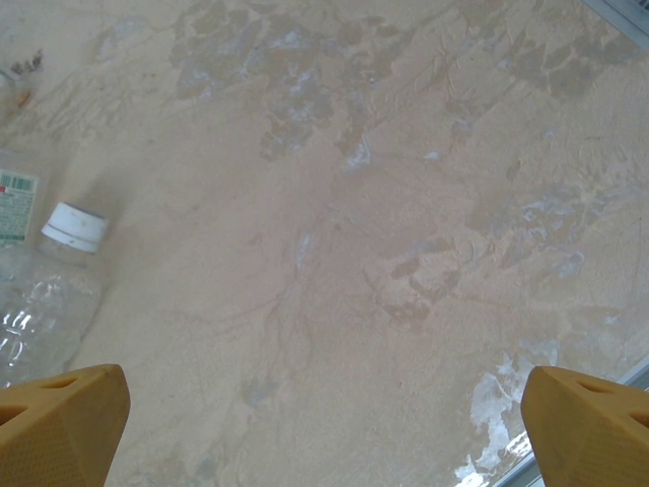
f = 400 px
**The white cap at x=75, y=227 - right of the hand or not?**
Nope

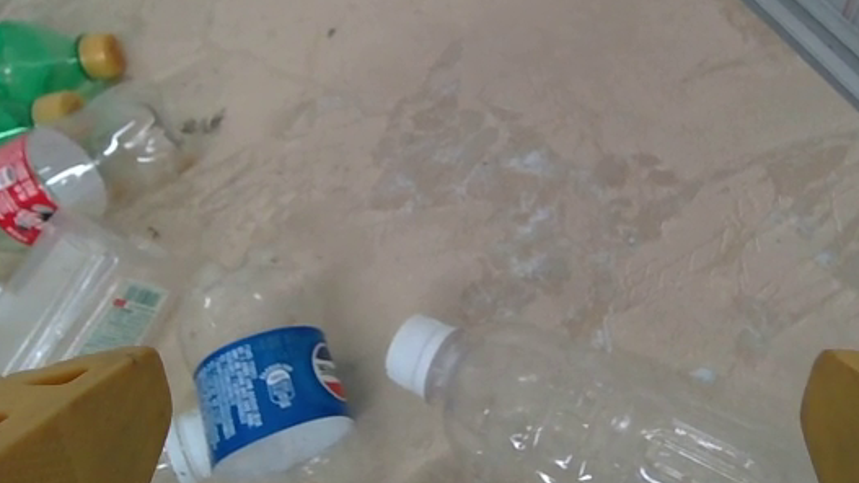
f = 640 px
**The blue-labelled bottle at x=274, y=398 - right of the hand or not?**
Nope

